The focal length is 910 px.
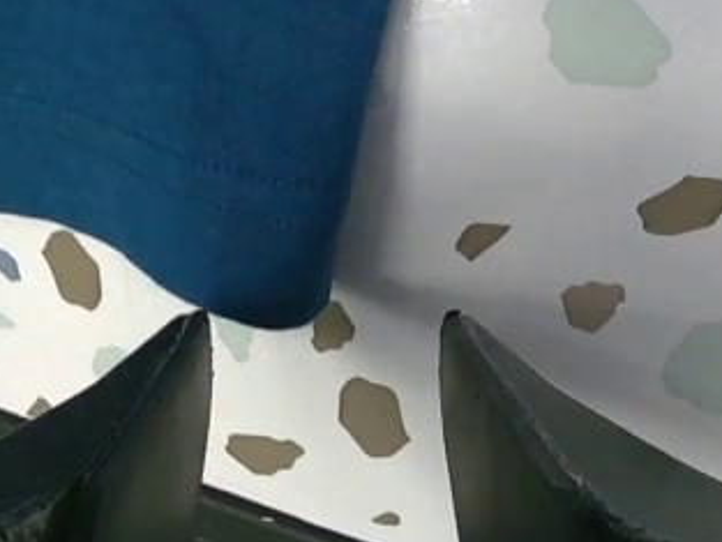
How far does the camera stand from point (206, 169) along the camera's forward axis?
149 mm

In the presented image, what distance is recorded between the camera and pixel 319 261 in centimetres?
15.1

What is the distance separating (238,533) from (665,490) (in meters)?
0.145

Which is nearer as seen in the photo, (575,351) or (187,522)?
(187,522)

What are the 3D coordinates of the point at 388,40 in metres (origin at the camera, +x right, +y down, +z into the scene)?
(0.004, -0.035, 0.137)

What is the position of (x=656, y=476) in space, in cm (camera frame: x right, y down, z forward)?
(2.7, 1.9, 8.5)

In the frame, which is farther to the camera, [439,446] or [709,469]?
[439,446]

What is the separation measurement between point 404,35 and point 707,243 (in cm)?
5.4

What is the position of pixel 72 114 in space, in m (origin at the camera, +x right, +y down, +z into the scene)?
(-0.052, -0.028, 0.159)

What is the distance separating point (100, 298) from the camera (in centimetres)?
19.2

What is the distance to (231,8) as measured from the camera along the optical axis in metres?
0.136

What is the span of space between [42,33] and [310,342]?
74 millimetres

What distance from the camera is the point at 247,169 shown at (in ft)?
0.481

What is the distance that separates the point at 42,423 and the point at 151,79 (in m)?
0.070

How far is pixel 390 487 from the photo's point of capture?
185 millimetres

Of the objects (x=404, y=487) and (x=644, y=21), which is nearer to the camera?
(x=644, y=21)

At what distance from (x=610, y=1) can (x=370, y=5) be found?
3.3cm

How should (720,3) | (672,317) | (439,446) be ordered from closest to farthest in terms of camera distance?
(720,3)
(672,317)
(439,446)

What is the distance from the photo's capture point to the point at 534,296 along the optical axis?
0.150 meters

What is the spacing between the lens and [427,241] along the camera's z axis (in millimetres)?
153

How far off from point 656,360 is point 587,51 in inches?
2.04

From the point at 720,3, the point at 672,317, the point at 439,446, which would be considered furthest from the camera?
the point at 439,446

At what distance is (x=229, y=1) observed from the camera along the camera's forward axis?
0.446 feet
